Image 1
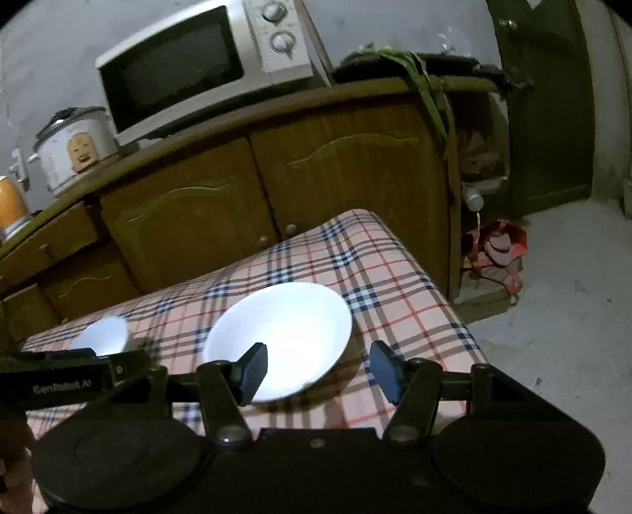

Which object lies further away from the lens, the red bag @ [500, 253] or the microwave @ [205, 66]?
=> The red bag
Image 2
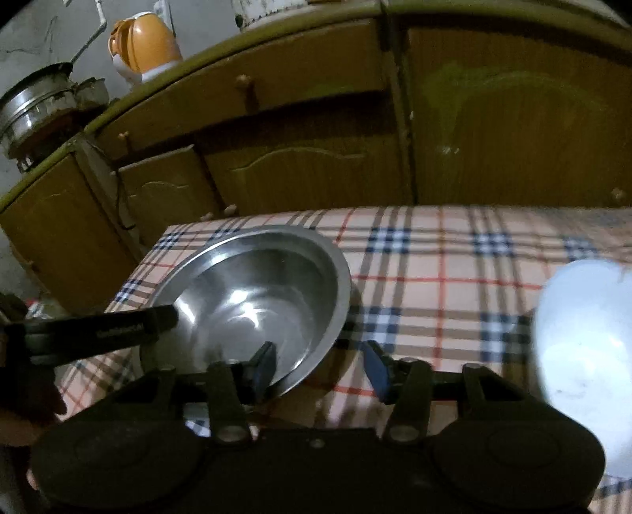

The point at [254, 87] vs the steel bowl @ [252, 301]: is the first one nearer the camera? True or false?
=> False
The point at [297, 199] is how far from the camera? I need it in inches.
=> 19.7 in
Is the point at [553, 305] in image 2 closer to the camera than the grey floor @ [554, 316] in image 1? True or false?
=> True
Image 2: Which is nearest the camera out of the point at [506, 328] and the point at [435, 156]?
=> The point at [506, 328]
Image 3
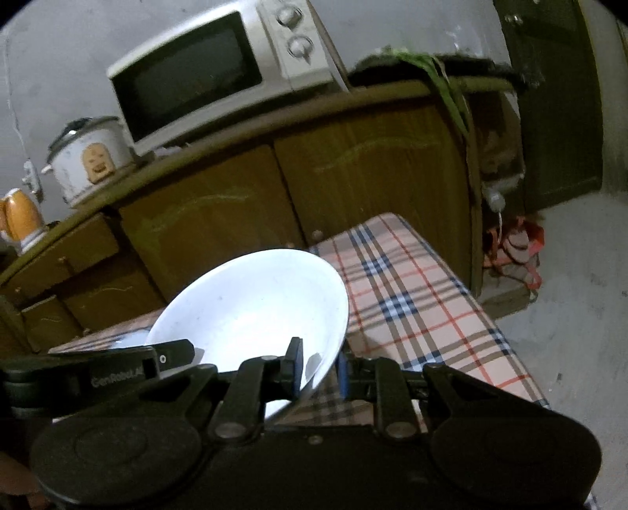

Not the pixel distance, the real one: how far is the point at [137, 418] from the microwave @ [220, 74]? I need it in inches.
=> 23.8 in
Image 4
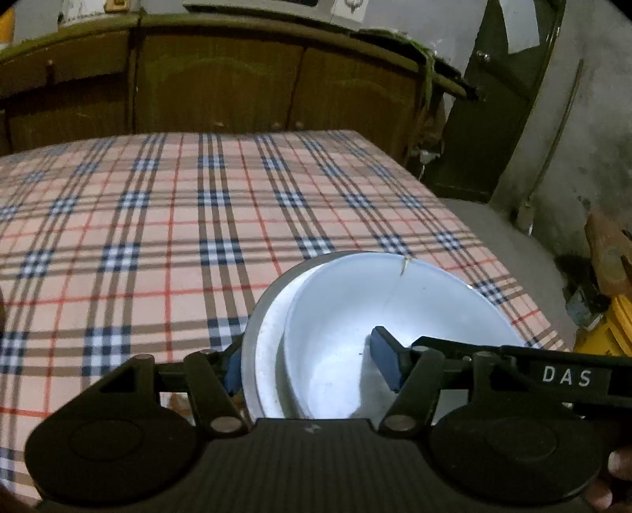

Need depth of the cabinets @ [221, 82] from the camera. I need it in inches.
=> 20.6 in
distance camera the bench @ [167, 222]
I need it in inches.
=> 10.8 in
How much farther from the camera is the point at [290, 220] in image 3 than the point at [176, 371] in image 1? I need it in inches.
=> 9.2 in
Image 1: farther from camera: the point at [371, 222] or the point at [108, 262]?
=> The point at [108, 262]
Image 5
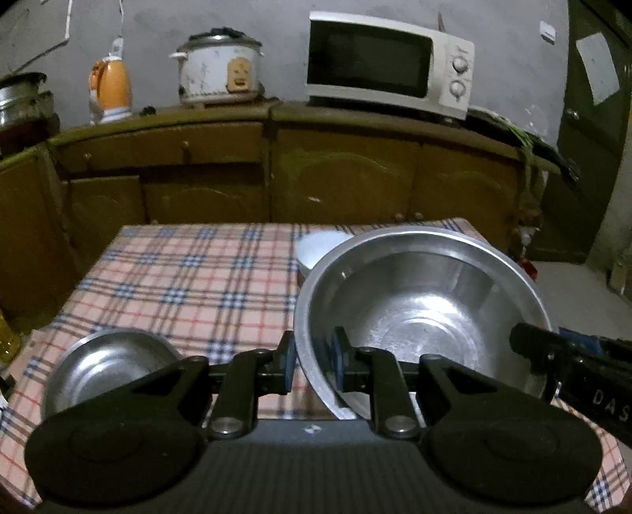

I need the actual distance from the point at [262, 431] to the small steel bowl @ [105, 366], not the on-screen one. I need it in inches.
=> 14.4 in
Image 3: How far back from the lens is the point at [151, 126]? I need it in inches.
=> 19.4 in
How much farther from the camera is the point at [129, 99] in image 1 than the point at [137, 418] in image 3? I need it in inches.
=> 15.7 in
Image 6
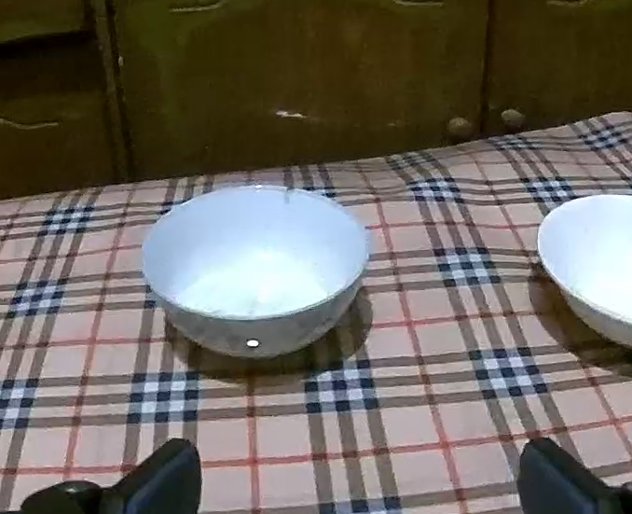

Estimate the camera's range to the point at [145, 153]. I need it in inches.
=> 27.7 in
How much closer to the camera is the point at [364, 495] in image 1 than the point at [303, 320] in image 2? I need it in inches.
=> 6.6 in
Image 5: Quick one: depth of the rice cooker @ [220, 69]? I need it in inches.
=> 26.1 in
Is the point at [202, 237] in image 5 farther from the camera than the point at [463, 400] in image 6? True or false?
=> True
